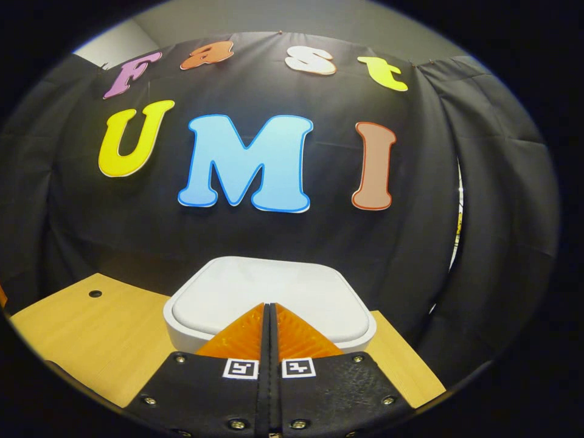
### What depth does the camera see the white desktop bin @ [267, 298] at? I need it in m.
roughly 0.182 metres

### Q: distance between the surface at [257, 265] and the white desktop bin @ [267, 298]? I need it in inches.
roughly 4.1 inches

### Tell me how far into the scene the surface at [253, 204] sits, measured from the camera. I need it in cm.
roughly 45.4 centimetres

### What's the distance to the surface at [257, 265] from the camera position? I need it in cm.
roughly 28.2 centimetres

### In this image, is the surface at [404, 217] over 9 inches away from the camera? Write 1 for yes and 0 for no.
1

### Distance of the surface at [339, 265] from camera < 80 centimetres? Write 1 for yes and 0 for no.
1

